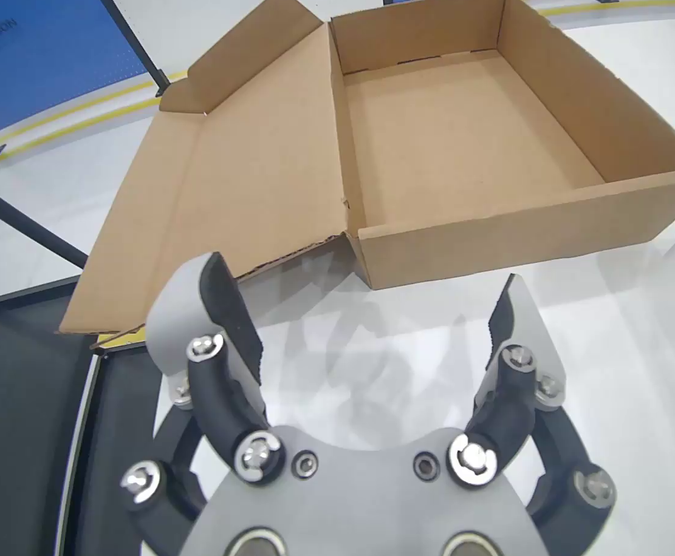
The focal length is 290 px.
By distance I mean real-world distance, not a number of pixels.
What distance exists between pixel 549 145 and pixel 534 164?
2.9 centimetres

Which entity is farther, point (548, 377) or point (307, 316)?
point (307, 316)

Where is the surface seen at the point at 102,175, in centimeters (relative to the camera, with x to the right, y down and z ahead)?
(-104.4, -45.3, 124.2)

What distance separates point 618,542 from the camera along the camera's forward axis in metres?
0.129

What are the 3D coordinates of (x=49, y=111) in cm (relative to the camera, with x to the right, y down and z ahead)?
(-167.9, -96.0, 154.2)

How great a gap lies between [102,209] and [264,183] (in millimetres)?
1228

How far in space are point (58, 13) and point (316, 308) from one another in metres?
2.151

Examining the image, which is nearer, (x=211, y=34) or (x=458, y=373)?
(x=458, y=373)

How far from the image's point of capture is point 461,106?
0.303 m

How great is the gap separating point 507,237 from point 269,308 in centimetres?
17.8

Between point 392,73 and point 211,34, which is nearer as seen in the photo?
point 392,73

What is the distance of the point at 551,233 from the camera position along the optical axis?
17.3 cm

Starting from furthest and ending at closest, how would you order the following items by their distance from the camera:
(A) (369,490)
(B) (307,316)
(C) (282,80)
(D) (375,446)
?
(C) (282,80)
(B) (307,316)
(D) (375,446)
(A) (369,490)

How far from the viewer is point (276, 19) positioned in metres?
0.308

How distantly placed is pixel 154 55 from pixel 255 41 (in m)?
1.740

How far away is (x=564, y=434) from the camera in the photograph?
0.243 feet

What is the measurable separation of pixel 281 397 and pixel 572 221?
0.703 ft

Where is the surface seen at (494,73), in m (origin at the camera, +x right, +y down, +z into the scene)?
(0.187, -0.244, 0.318)

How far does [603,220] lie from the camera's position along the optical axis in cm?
16.4

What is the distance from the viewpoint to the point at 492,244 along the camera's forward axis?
0.588ft

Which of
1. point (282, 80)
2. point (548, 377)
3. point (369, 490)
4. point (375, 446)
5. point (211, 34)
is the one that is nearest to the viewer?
point (369, 490)

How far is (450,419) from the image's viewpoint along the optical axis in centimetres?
17.4

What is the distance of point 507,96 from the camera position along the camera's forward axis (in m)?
0.296
